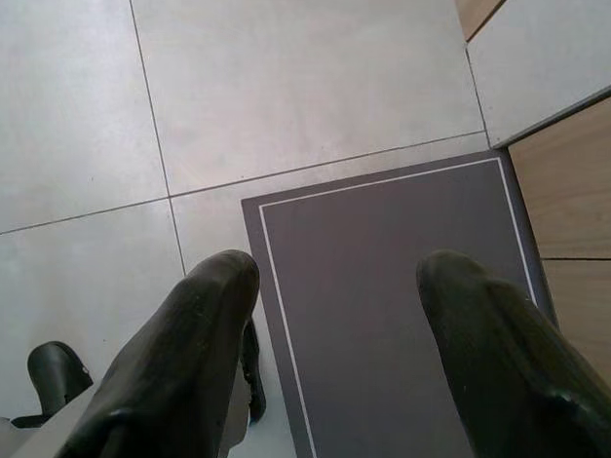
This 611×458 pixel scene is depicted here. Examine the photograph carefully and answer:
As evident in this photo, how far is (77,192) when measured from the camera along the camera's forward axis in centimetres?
61.2

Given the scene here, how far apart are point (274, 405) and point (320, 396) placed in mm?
72

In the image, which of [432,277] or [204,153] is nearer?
[432,277]

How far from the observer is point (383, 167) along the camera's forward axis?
2.092 ft

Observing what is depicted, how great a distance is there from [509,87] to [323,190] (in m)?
0.303

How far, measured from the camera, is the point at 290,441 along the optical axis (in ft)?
2.000

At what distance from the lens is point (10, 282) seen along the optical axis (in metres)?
0.600

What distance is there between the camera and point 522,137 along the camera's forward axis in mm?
570

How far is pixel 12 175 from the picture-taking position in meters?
0.609

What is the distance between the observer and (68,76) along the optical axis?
0.616m

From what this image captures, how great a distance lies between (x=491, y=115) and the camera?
0.609m

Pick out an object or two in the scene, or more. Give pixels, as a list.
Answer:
- dark mat [384, 318]

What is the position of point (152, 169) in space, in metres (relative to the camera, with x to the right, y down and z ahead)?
(-0.241, -0.094, 0.620)

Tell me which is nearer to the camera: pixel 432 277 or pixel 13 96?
pixel 432 277

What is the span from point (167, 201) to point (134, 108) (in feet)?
0.511

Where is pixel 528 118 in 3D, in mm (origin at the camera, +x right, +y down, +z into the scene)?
(301, -149, 528)

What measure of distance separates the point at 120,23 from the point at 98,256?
0.370 meters
